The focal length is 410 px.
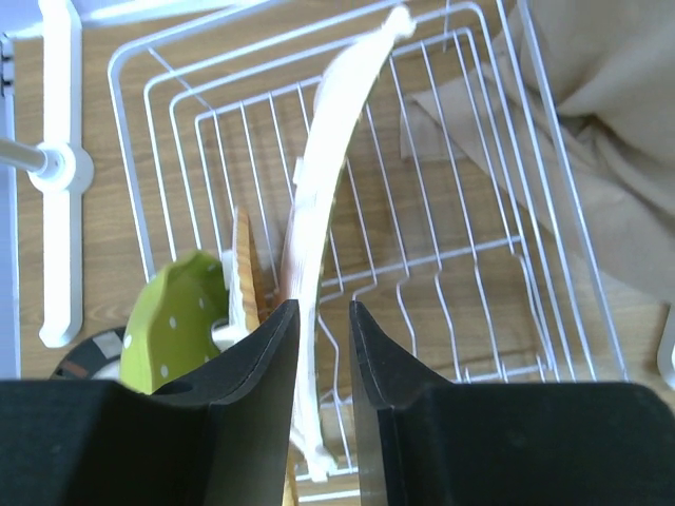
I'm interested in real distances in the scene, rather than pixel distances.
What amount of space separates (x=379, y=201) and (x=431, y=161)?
0.203 ft

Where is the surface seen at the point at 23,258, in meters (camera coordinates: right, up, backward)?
(-0.361, -0.001, -0.465)

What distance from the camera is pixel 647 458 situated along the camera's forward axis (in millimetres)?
30

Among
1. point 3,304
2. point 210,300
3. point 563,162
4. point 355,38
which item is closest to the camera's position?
point 563,162

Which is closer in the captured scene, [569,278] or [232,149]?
[569,278]

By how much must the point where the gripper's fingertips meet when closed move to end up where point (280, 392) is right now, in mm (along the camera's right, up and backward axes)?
(-9, -16, 42)

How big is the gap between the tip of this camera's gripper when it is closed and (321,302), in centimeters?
25.4

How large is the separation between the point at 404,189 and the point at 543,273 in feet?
0.483

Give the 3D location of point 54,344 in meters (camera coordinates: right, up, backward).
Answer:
(-0.296, -0.089, -0.423)

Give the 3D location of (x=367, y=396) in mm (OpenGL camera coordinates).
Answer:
(5, -23, -70)

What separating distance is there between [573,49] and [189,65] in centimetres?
36.4

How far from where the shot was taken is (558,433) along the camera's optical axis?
0.031 m

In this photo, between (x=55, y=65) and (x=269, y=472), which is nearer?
(x=269, y=472)

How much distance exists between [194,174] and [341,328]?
220mm

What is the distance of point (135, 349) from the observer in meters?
0.219

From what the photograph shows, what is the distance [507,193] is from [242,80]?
0.286 m

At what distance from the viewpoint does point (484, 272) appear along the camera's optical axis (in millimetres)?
378

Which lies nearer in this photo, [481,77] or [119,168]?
[481,77]

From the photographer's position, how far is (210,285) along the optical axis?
0.337 metres

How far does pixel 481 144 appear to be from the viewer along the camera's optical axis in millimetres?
371

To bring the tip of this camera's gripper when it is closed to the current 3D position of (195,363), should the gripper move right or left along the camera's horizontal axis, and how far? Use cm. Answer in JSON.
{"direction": "left", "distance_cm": 9.5}

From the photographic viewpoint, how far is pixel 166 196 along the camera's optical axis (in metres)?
0.435

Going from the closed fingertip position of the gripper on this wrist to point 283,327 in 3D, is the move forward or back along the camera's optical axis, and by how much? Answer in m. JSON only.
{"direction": "back", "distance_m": 0.034}

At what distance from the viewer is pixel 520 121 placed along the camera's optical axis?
35.5 centimetres

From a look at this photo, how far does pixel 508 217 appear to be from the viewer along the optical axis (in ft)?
1.232

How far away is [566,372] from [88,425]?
1.338 feet

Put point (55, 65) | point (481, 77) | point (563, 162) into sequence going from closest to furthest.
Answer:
point (563, 162), point (481, 77), point (55, 65)
